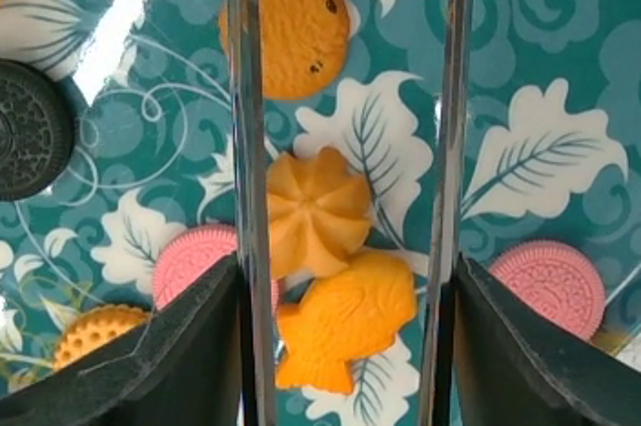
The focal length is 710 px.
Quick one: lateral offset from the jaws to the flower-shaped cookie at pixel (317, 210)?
0.009 metres to the left
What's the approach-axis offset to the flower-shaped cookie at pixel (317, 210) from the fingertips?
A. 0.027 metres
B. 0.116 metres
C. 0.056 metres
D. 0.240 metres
C. 0.056 metres
